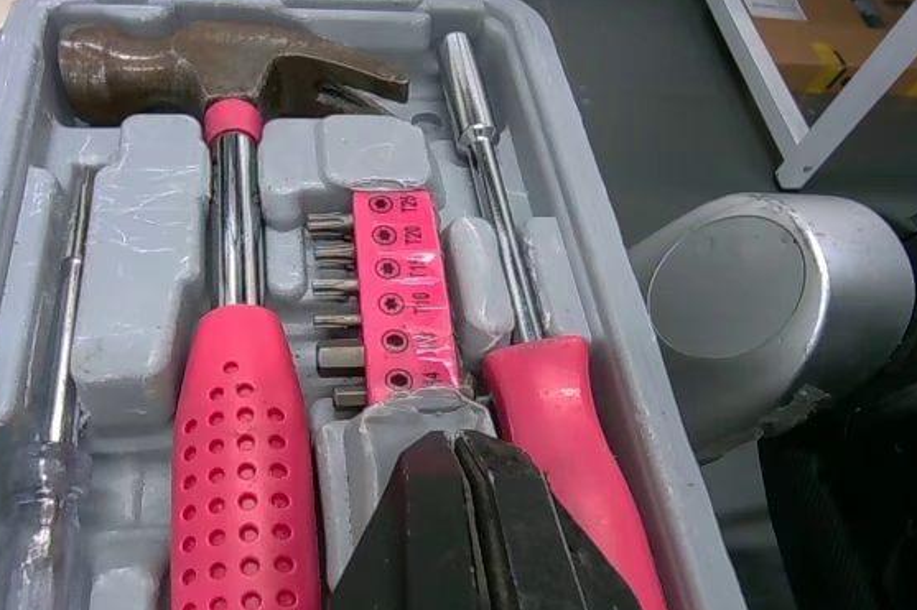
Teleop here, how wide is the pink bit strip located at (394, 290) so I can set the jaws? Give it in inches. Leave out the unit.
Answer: 0.6
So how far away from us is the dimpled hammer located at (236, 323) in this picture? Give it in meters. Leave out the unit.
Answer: 0.103
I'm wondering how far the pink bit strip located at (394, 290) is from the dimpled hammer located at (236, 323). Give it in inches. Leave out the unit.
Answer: 1.1
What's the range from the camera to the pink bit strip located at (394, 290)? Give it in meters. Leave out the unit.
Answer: 0.111
